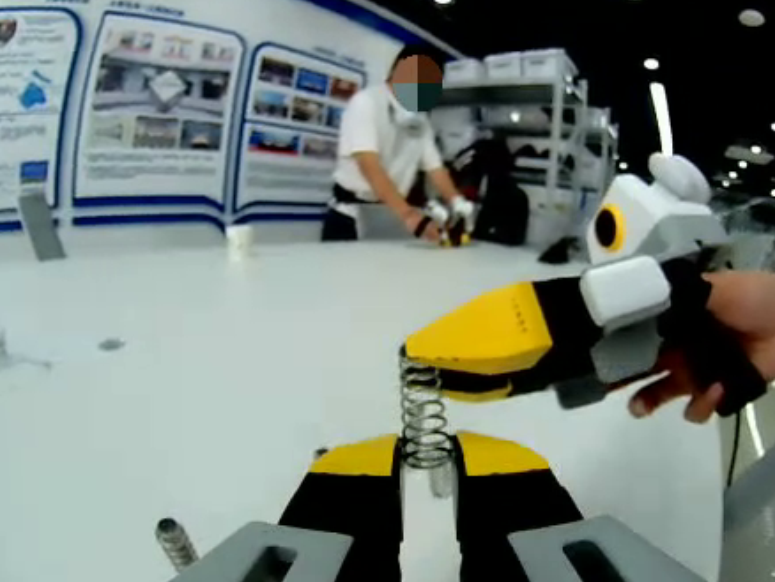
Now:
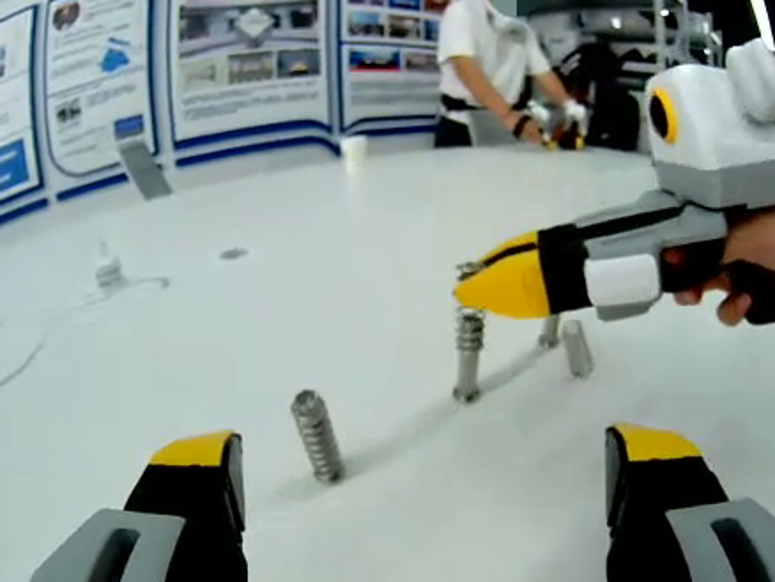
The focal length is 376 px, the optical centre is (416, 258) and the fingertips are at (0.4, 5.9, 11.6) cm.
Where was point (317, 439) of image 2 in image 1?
[184, 560]
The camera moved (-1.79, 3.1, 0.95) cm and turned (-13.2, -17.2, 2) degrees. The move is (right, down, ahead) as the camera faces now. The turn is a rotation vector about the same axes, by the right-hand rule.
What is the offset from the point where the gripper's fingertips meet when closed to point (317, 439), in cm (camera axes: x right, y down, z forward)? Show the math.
Match in image 1: (184, 560)
Lens distortion: too large to triangulate
Estimated depth ~ 15.0 cm
Right of the camera ~ -4.4 cm
Down from the camera ~ 8.1 cm
Offset = (right, down, depth) - fingertips = (-4.4, 8.1, 15.0) - (0.4, 5.9, 11.6) = (-4.8, 2.2, 3.4) cm
Would the fingertips close on that exact spot? no
